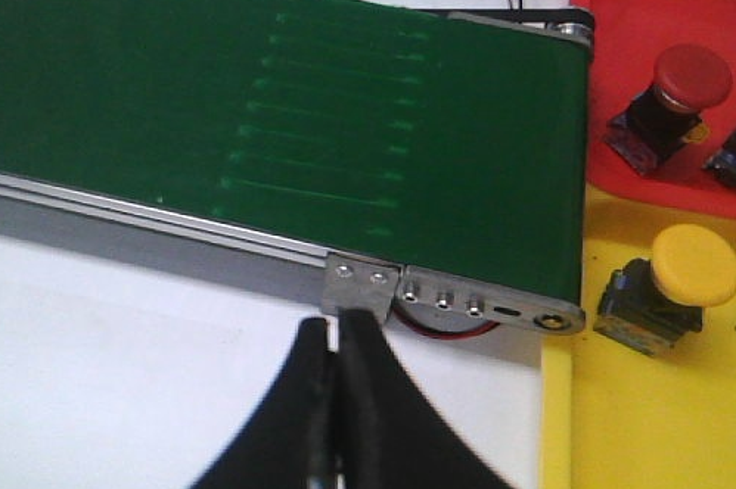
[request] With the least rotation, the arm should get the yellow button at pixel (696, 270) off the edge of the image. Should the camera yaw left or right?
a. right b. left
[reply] b. left
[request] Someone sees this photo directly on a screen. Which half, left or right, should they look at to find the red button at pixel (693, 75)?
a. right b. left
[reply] a. right
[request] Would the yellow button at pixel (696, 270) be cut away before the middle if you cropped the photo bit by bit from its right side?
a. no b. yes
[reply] b. yes
